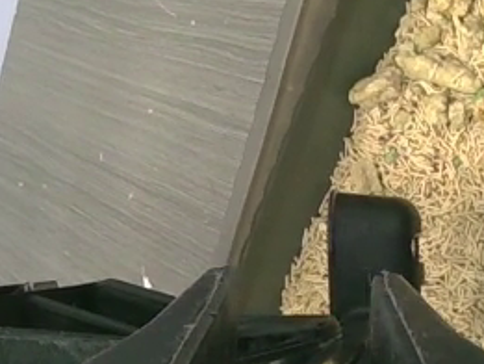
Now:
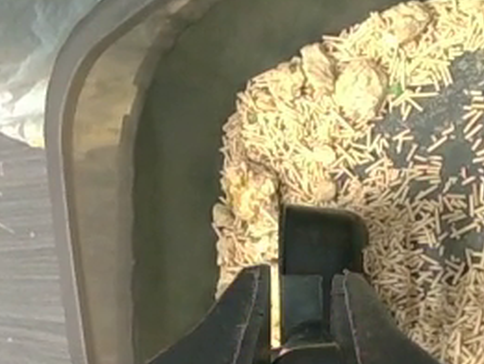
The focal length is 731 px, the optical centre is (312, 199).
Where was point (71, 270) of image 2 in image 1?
[288, 67]
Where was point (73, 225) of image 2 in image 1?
[300, 30]
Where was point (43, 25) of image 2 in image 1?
out of view
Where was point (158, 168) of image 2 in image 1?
out of view
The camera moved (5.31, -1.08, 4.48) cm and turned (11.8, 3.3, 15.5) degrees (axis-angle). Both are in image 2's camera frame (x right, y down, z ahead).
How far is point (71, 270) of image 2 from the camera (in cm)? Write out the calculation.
Same point in image 1: (288, 67)
Lens distortion: small
Without the rotation = (288, 67) rotated by (-11.8, -3.3, -15.5) degrees = (233, 234)
Disparity in x = 233 − 71 = 162 px
Pixels from centre = 233 − 312 = -79 px
Depth = (focal length × move right − pixels from centre × move ahead) / disparity = (731 × 5.31 − (-79) × 4.48) / 162 = (3881.61 − (-353.92)) / 162 = 4235.53 / 162 = 26.1 cm
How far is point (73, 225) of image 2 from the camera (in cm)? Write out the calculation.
Same point in image 1: (300, 30)
Lens distortion: small
Without the rotation = (300, 30) rotated by (-11.8, -3.3, -15.5) degrees = (235, 196)
Disparity in x = 235 − 73 = 162 px
Pixels from centre = 235 − 312 = -77 px
Depth = (focal length × move right − pixels from centre × move ahead) / disparity = (731 × 5.31 − (-77) × 4.48) / 162 = (3881.61 − (-344.96)) / 162 = 4226.57 / 162 = 26.1 cm
